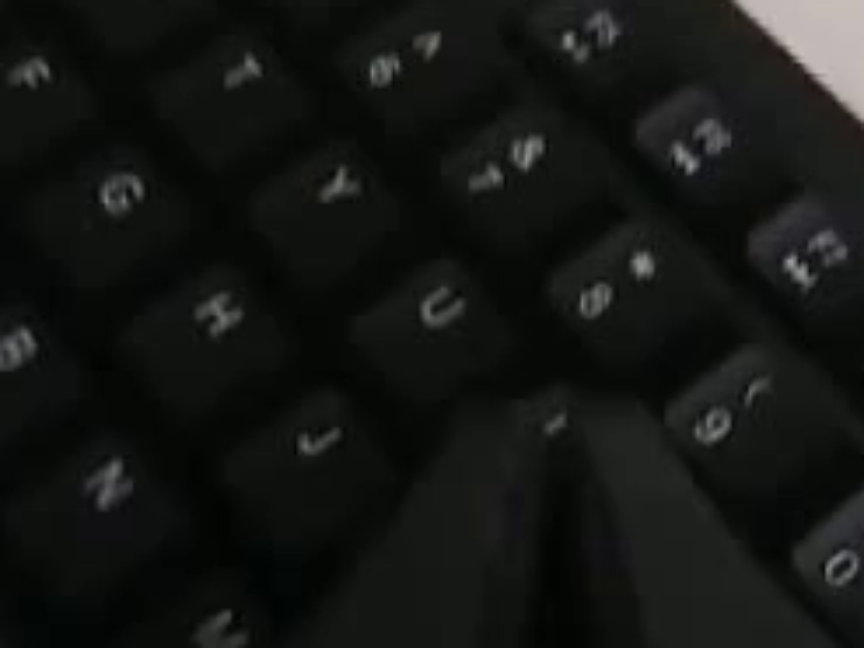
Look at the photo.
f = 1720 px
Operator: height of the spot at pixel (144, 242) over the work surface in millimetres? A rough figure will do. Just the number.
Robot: 20
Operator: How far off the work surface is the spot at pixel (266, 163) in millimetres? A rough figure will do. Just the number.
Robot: 20
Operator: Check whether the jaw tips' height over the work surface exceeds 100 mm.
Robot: No.
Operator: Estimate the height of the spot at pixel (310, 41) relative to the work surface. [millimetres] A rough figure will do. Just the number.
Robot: 20
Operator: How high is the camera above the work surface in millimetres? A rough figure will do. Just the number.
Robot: 188
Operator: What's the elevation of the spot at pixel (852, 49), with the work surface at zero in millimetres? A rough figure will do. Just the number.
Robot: 0
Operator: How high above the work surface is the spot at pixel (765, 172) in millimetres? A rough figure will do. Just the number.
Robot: 22
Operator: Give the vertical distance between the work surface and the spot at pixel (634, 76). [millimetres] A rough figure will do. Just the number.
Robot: 22
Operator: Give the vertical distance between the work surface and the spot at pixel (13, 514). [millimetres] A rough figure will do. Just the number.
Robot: 20
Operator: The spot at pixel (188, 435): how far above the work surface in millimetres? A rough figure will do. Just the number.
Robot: 20
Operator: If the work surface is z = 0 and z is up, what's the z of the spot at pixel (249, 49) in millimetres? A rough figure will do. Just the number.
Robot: 20
